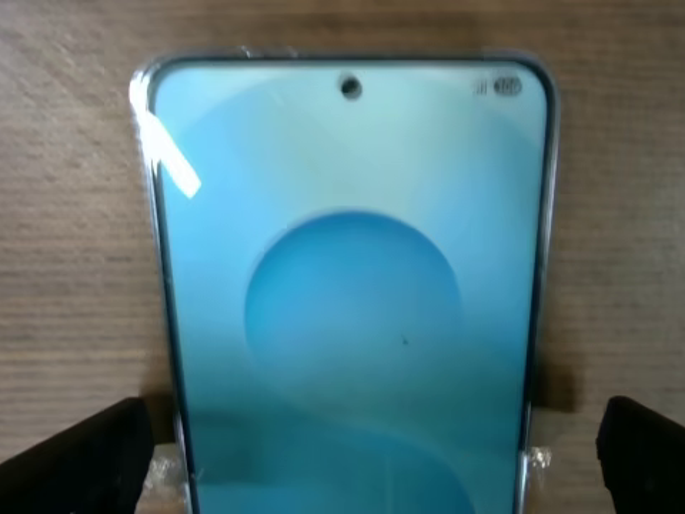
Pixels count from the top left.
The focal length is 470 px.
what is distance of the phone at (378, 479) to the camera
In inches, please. 4 inches
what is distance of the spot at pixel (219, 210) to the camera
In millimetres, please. 86 millimetres
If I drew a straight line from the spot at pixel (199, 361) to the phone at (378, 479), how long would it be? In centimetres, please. 4 centimetres
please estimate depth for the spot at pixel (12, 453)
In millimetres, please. 108 millimetres
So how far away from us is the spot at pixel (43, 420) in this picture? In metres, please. 0.11 metres
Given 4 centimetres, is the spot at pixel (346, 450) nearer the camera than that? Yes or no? no
